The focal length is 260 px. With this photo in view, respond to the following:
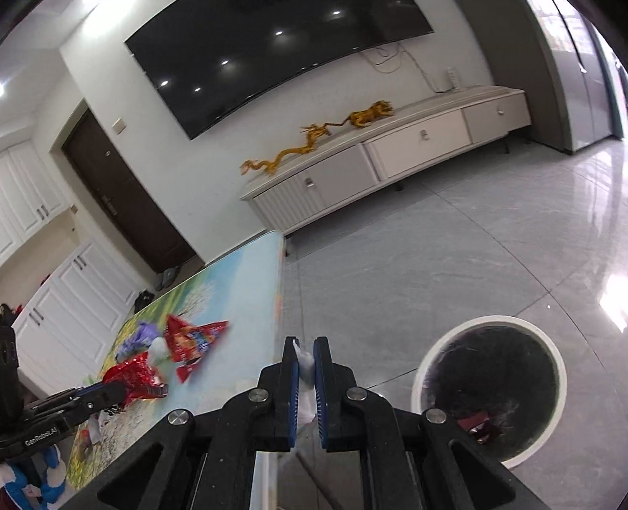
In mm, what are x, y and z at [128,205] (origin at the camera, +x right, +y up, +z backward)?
(-1803, 536, -2013)

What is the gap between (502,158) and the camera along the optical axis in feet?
3.77

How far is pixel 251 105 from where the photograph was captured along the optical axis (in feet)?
4.02

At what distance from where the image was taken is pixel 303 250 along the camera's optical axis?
1371 millimetres

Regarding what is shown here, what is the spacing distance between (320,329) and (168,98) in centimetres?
141.3

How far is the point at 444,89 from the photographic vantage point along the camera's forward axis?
48.10 inches

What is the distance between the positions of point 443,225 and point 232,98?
1.21 meters

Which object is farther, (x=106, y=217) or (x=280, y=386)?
(x=106, y=217)

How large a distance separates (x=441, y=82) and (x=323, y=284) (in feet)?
4.77

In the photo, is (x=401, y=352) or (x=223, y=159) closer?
(x=401, y=352)

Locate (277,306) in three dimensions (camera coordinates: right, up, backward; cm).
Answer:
(-4.4, -6.3, -30.8)

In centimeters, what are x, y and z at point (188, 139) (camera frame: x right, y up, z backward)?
(-72.7, 69.9, -127.8)

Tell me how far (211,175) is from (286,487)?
5.084 feet

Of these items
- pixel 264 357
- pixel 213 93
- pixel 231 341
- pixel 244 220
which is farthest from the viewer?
pixel 244 220

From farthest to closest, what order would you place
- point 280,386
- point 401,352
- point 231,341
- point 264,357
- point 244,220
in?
point 244,220 → point 401,352 → point 231,341 → point 264,357 → point 280,386

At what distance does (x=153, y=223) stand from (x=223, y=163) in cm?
130.0

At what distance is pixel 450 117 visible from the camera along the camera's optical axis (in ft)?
3.47

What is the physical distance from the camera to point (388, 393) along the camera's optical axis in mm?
580

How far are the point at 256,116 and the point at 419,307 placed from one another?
124.9 cm

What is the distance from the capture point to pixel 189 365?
0.878ft

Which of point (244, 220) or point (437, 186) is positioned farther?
point (244, 220)

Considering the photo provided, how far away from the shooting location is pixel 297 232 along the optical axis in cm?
156.5

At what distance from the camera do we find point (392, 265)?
0.96 m
